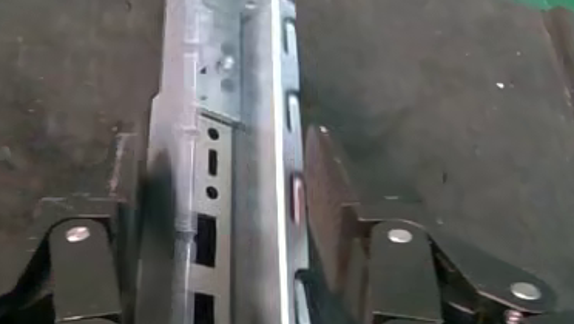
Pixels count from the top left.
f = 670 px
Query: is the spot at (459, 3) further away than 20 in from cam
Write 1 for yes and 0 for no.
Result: 0
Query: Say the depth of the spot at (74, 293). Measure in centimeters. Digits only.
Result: 10.1
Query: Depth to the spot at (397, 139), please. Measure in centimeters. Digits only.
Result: 24.2
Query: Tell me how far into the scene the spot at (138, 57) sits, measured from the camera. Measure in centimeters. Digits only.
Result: 18.7
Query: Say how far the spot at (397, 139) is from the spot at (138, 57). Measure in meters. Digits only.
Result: 0.099
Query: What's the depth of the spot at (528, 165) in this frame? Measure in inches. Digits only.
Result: 11.2
